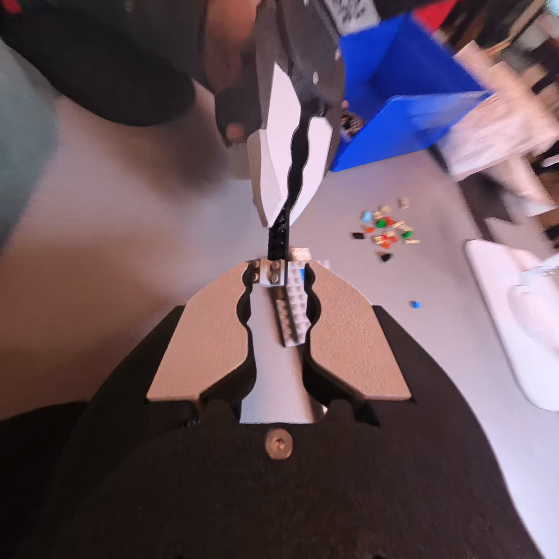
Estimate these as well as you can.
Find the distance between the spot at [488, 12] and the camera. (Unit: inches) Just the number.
89.7
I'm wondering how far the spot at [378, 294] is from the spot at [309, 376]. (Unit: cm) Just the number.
20.5
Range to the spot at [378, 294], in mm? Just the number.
253
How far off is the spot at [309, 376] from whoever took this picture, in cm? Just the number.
7.4
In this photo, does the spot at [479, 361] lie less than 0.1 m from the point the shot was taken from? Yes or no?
no
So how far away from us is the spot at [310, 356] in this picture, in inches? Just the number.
2.9
